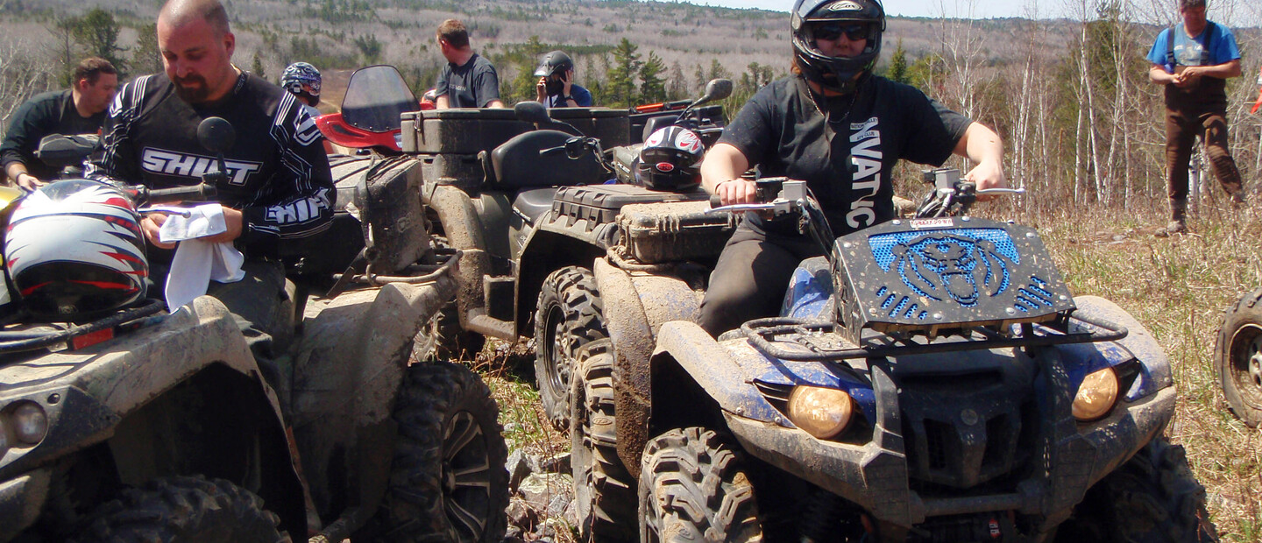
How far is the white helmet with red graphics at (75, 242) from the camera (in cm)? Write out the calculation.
Edge pixels: (2, 250), (144, 250)
Physical size: about 29.7 cm
Size in pixels = 144 - 2 = 142 px
Focal length: about 970 px
Distance = focal length * physical size / size in pixels = 970 * 29.7 / 142 = 202.9 cm
